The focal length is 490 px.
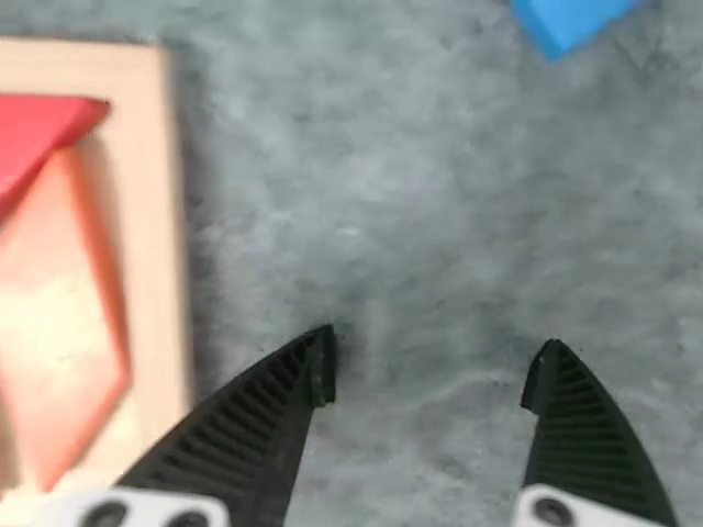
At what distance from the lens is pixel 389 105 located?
0.108 m

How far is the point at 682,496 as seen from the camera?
13.8cm

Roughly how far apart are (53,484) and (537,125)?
5.41 inches

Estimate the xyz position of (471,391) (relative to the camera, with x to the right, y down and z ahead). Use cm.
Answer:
(2.7, 3.2, 12.4)

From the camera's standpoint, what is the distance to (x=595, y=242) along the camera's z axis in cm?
11.9

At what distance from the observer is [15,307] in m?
0.103

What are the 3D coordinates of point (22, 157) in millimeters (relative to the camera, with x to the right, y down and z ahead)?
(-67, -21, 98)

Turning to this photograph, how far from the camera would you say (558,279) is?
12.0 cm

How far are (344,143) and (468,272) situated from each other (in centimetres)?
4.2

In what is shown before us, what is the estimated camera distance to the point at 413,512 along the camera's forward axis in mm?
130

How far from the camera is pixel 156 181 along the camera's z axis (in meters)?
0.104

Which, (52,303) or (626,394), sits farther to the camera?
(626,394)

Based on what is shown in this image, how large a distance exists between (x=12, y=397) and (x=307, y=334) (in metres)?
0.064

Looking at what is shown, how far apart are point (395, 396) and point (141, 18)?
0.100 m

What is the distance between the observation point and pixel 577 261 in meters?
0.119

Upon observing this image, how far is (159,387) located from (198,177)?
4.9 cm

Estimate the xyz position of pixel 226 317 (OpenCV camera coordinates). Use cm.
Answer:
(-3.1, 1.2, 11.4)

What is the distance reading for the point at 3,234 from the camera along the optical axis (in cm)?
10.0

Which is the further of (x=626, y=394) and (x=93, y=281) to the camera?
(x=626, y=394)

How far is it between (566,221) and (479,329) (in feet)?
0.108
